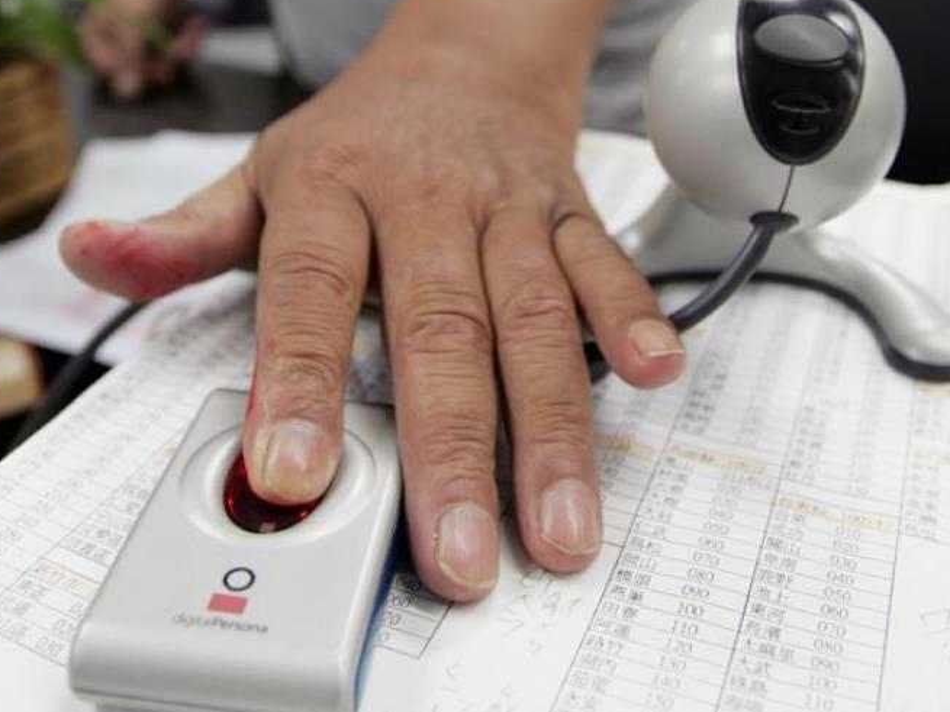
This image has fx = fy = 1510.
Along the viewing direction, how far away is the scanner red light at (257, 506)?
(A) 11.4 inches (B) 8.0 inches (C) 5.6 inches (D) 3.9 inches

A

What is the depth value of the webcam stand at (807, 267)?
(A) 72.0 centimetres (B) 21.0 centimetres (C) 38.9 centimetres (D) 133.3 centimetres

C

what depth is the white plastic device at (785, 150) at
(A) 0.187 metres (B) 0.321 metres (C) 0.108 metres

B

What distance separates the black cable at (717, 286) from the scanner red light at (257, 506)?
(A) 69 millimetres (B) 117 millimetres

B

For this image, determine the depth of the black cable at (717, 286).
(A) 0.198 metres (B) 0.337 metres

B

